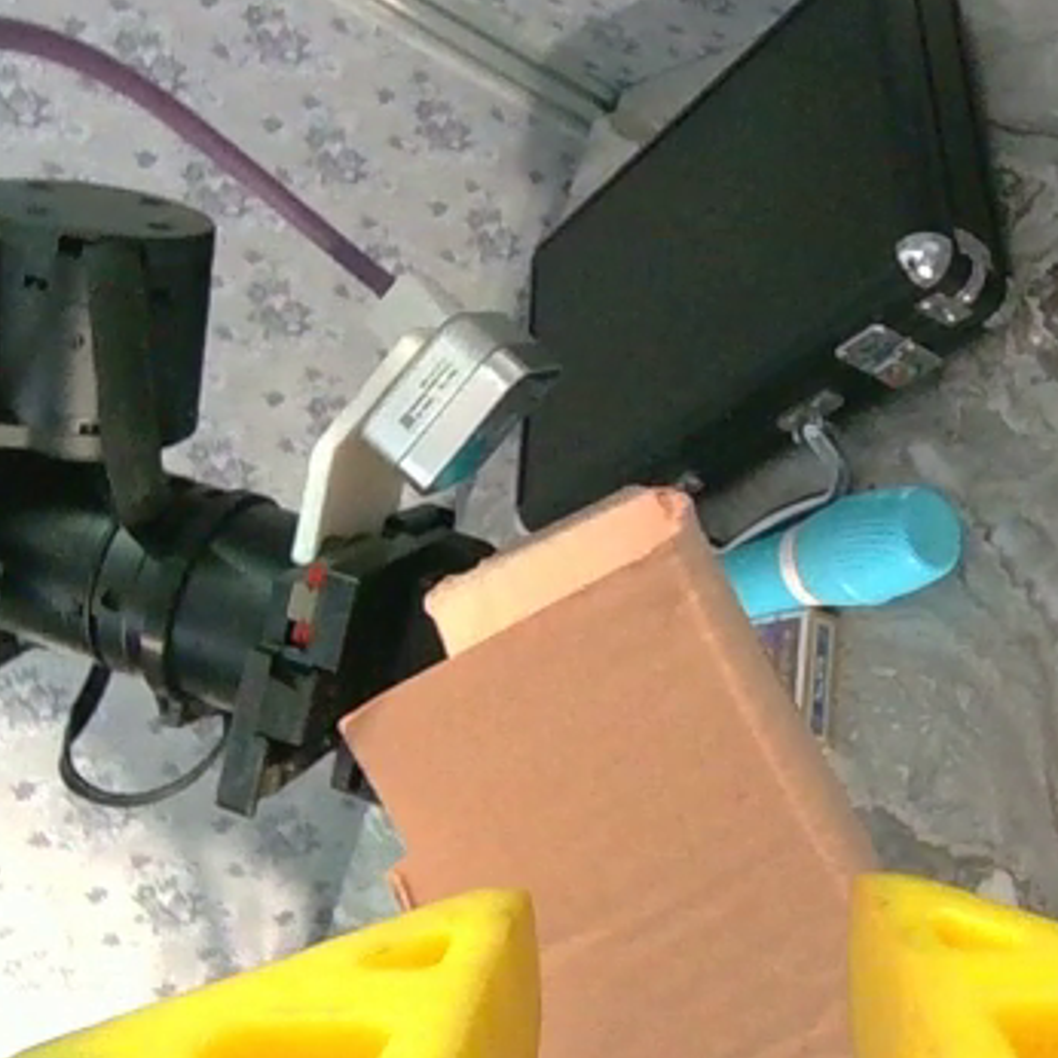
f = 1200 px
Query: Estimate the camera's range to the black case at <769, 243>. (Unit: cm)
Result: Estimated at 53.6 cm.
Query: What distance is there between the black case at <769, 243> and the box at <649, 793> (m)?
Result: That's roughly 0.434 m.
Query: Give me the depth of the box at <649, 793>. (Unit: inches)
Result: About 5.0 in.
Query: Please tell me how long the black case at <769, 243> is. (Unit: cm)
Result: I'd guess 31.1 cm.
